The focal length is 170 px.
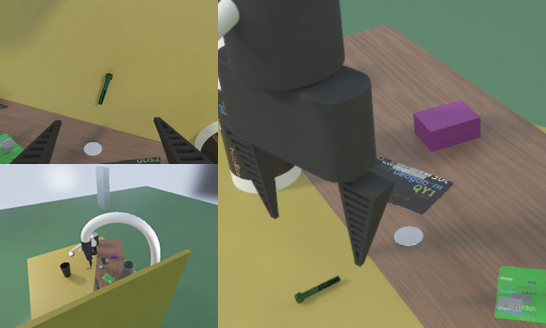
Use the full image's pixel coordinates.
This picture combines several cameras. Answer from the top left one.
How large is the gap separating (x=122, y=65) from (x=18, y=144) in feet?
0.547

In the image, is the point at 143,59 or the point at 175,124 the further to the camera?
the point at 175,124

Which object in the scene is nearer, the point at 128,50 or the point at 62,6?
the point at 62,6

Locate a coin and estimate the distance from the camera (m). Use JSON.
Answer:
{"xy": [92, 148], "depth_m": 0.231}

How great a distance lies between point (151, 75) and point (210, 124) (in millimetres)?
110

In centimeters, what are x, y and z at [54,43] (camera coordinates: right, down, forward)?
(-5.3, -3.8, 17.1)

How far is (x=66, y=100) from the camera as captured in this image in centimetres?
19.9

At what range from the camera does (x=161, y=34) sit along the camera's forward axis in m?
0.172

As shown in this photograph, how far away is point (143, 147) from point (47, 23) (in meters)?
0.192

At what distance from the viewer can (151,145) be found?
238 mm

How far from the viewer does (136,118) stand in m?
0.216

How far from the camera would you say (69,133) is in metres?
0.221

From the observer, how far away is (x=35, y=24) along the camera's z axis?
0.162m

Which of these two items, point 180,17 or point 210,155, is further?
point 210,155

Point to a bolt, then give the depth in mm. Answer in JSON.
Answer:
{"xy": [105, 87], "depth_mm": 188}

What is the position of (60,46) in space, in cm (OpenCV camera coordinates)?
(-4.7, -3.5, 17.2)

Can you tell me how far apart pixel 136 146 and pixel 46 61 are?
159 mm

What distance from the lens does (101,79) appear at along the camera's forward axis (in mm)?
190

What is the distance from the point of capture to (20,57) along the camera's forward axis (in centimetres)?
17.5
